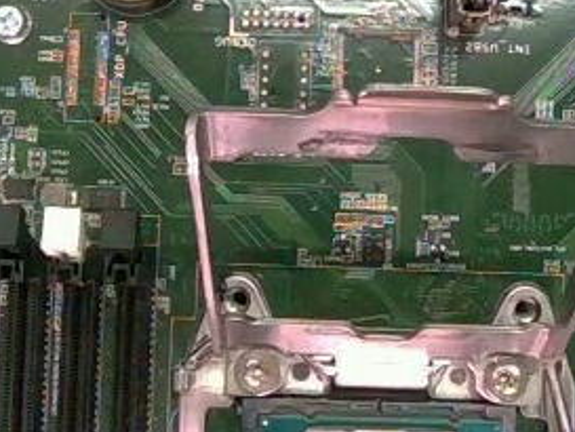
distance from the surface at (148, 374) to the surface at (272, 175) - 45 mm.
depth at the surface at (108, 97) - 165 mm.
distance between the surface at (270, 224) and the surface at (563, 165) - 59 mm.
